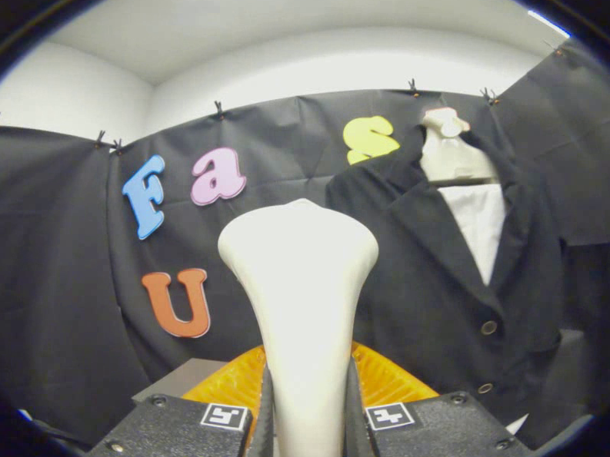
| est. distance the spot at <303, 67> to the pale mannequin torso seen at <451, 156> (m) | 0.913 |
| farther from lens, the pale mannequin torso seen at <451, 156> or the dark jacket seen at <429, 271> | pale mannequin torso |
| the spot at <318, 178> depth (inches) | 30.1 |
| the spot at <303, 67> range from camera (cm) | 86.2 |
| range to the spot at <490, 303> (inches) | 9.1 |
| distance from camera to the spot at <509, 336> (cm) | 21.2 |
